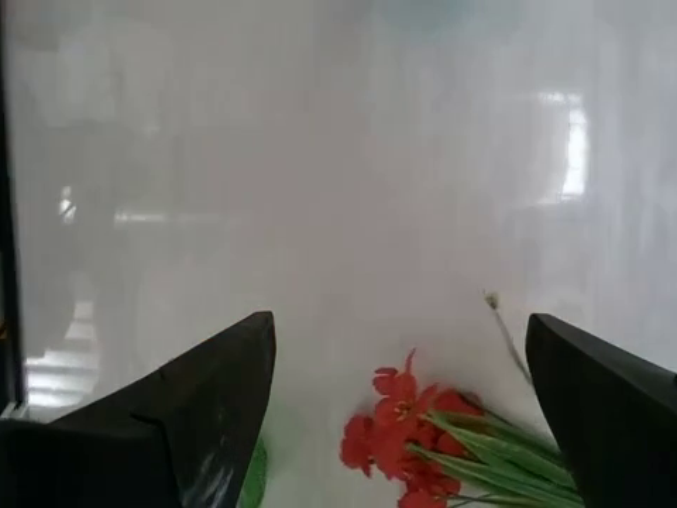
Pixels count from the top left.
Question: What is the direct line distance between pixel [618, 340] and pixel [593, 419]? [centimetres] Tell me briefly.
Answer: Roughly 21.9 cm in a straight line.

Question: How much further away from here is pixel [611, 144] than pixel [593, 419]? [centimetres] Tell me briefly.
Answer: 17.6 cm more distance.

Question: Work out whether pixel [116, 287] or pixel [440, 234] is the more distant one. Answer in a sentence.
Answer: My answer is pixel [116, 287].

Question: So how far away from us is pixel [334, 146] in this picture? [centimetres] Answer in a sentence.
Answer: Its depth is about 29.5 cm.

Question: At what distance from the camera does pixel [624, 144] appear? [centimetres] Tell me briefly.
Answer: 25.2 cm from the camera.

